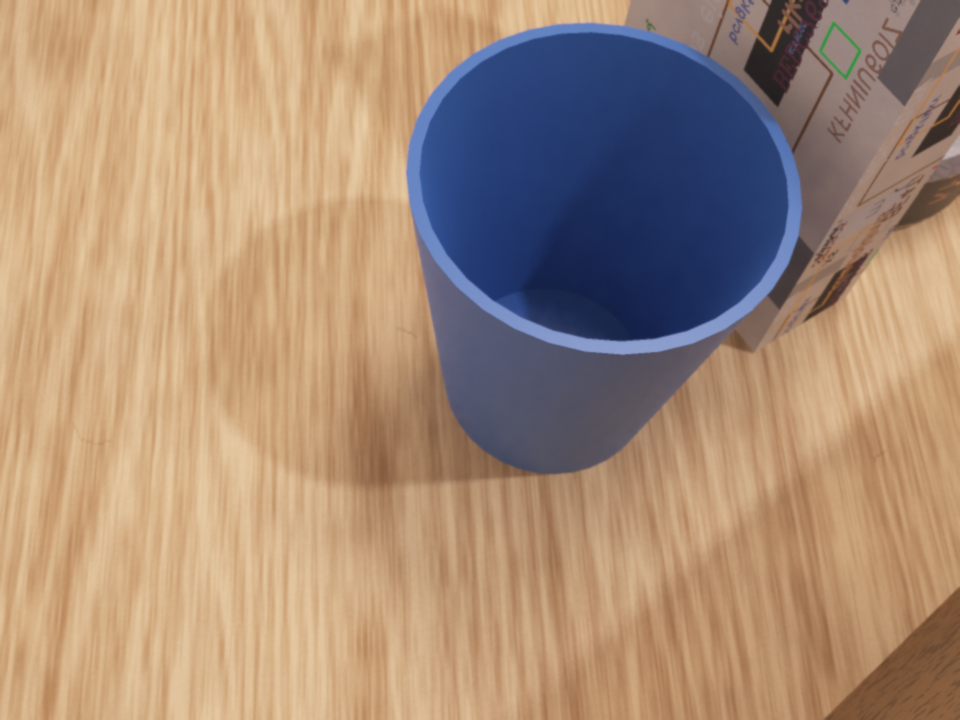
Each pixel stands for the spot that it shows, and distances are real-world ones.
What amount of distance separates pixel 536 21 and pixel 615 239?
117 mm

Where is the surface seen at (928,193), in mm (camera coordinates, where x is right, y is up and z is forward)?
(140, 52, 379)

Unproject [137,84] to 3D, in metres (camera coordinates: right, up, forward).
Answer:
(-0.114, 0.092, 0.403)

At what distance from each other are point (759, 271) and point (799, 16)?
61 mm

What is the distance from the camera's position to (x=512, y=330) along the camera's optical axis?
256mm

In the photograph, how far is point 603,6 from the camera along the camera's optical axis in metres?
0.434

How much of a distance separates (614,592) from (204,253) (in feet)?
0.531

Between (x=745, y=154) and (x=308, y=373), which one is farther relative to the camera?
(x=308, y=373)

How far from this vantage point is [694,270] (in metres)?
0.327

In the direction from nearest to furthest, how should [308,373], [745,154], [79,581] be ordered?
1. [745,154]
2. [79,581]
3. [308,373]

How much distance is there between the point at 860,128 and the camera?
0.283 m

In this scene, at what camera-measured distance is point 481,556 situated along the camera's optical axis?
0.340 meters

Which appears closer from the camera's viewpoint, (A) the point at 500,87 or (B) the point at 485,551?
(A) the point at 500,87

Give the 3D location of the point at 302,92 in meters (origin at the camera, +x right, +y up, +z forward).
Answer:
(-0.060, 0.090, 0.407)

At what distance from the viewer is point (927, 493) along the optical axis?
0.359 meters

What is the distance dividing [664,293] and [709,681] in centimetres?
10.8

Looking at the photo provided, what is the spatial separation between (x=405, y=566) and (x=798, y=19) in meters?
0.175

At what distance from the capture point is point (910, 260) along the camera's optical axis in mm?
395

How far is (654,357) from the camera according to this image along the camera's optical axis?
0.258m

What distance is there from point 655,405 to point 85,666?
16.4cm

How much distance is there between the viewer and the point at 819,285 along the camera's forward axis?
0.353 metres

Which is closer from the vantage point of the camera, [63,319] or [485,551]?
[485,551]

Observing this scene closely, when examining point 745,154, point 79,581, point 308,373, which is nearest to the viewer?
point 745,154
